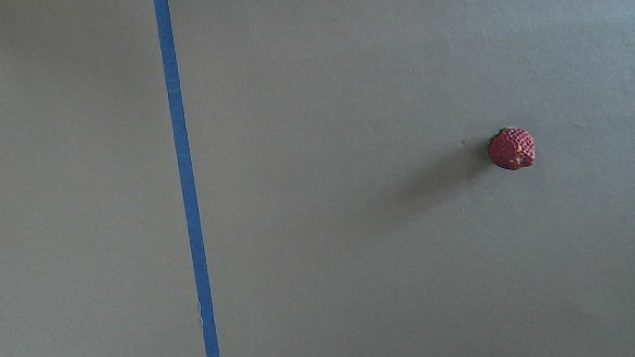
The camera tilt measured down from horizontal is 79 deg.
